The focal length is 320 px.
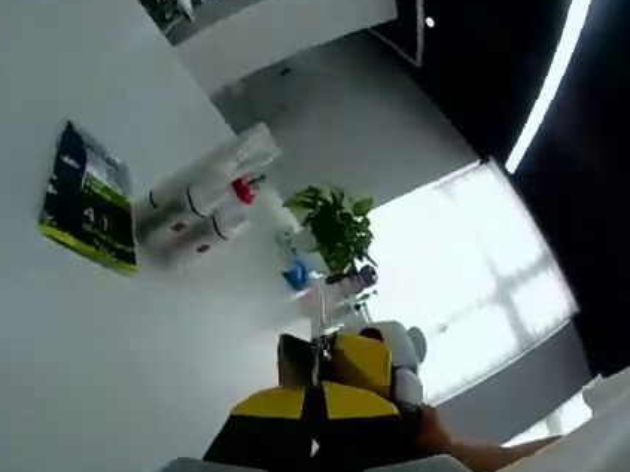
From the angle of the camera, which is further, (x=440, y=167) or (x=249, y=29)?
(x=440, y=167)

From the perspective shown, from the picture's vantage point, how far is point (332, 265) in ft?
3.672

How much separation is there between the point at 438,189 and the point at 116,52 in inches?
105.09

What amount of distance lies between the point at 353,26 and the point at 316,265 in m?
2.610

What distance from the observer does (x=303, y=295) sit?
3.432 ft

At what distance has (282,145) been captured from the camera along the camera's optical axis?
3.025 metres

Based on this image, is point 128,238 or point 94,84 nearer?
point 128,238

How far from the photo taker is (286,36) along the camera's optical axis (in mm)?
2398

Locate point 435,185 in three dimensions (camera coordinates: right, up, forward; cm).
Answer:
(107.9, 45.3, 265.2)

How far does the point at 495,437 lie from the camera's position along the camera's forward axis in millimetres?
1902

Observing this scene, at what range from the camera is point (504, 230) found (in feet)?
7.926

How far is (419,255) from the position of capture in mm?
2506

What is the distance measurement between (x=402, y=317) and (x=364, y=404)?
97.18 inches

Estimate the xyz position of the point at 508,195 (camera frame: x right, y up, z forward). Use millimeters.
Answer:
(1783, 373, 2493)

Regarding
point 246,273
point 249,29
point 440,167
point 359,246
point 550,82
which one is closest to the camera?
point 246,273

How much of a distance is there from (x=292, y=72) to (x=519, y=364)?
3.750m

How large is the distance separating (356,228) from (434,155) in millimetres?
1945

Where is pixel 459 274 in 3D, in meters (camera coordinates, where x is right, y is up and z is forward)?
(1.189, -0.316, 2.390)

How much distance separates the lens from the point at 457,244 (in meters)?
2.465

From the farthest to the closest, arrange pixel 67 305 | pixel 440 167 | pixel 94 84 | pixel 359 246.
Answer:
pixel 440 167 → pixel 359 246 → pixel 94 84 → pixel 67 305

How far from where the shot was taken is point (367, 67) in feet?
10.405

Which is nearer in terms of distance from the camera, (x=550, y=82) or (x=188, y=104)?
(x=188, y=104)

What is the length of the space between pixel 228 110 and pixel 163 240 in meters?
3.389
